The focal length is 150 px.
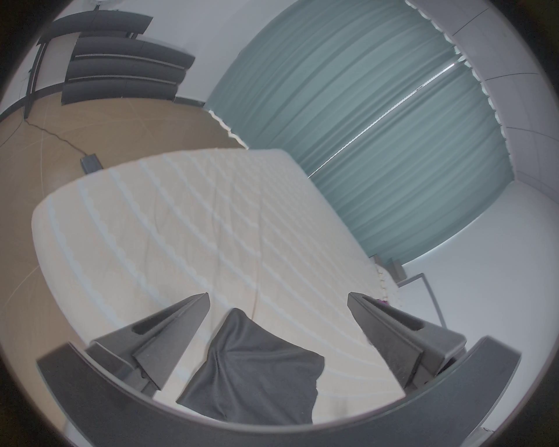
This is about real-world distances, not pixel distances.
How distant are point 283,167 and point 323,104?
915 millimetres

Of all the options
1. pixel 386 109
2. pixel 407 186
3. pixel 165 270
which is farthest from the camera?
pixel 407 186

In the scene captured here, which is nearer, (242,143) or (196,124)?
(196,124)

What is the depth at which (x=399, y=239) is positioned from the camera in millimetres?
1519

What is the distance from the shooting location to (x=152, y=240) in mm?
226

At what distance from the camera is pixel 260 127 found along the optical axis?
59.20 inches

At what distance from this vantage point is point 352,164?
1.36 metres

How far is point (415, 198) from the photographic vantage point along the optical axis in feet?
4.11

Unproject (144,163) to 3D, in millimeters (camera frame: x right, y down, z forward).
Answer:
(-326, -147, 274)

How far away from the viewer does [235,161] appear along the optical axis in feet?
1.90

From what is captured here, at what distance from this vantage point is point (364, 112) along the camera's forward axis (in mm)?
1096

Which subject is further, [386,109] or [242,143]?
[242,143]

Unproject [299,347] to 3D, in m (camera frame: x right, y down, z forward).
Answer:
(0.052, 0.314, 0.316)

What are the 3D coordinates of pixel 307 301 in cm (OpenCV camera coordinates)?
(9.0, 24.6, 44.3)

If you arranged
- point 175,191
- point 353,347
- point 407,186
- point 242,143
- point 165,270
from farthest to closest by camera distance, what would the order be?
point 242,143 → point 407,186 → point 353,347 → point 175,191 → point 165,270

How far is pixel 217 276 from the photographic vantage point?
0.29 m

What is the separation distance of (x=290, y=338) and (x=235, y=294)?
0.615 ft

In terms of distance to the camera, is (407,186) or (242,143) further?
(242,143)

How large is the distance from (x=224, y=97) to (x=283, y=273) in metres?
2.08

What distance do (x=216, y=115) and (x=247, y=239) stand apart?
6.495ft

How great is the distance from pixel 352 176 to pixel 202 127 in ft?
5.45

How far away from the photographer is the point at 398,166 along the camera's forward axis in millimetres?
1191

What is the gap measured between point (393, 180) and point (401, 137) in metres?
0.43
